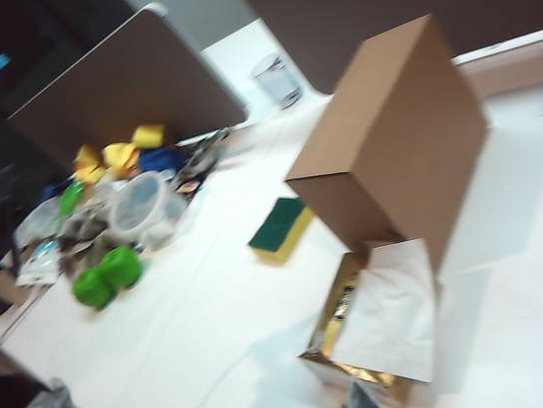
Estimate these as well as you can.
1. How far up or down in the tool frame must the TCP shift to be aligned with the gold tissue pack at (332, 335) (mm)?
down 253 mm
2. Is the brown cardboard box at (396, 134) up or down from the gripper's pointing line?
down
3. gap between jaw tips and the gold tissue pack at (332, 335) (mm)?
367 mm
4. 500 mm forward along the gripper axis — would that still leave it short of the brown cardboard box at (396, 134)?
no
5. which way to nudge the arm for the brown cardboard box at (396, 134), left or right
right
